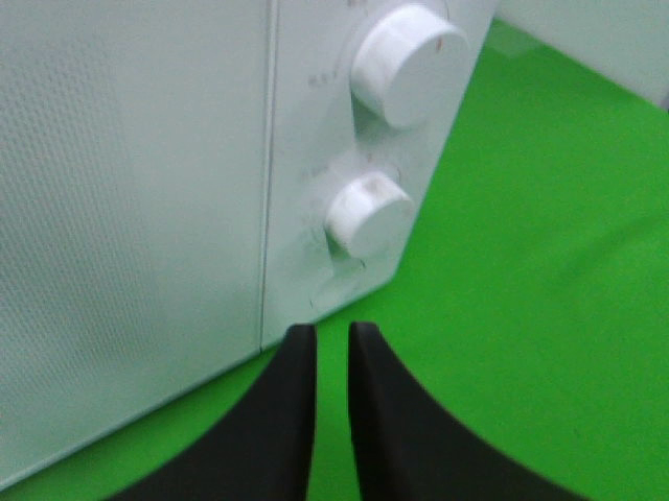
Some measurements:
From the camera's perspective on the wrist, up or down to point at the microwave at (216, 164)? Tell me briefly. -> Camera frame says up.
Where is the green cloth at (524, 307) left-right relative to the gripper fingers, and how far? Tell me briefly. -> 131 mm to the right or so.
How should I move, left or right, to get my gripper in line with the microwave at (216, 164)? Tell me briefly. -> Left, no doubt.
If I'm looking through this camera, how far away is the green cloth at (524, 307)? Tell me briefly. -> Looks like 346 mm.
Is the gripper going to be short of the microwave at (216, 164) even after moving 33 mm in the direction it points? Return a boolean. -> true
